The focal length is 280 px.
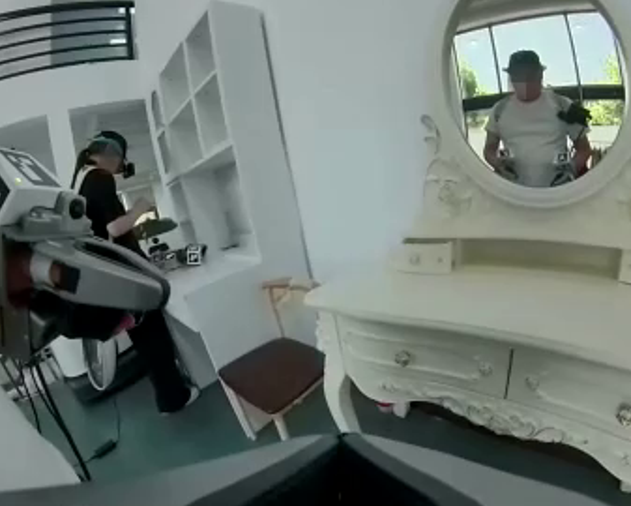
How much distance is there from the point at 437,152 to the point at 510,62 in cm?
32.4

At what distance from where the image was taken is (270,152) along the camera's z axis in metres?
1.276

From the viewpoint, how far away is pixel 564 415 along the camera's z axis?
1.065 ft

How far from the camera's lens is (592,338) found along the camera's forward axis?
1.000ft

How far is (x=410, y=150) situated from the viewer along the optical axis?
89.7 cm

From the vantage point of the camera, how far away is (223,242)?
1829 mm

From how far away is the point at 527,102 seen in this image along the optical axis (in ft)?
1.969

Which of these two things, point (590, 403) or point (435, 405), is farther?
point (435, 405)

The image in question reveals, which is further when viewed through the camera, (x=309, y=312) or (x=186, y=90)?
(x=186, y=90)

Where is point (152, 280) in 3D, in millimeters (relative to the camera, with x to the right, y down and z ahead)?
(-124, 17, 202)

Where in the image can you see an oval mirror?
(538, 62)

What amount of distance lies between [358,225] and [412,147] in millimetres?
376

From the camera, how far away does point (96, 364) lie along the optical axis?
3.735ft

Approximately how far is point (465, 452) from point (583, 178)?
3.341 ft

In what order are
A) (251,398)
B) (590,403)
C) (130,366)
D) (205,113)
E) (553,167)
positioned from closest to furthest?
1. (590,403)
2. (553,167)
3. (251,398)
4. (205,113)
5. (130,366)

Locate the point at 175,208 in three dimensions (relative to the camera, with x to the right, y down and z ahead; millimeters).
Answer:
(-938, -312, 1846)

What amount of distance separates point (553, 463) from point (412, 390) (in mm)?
802

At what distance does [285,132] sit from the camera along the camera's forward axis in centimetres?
130.2
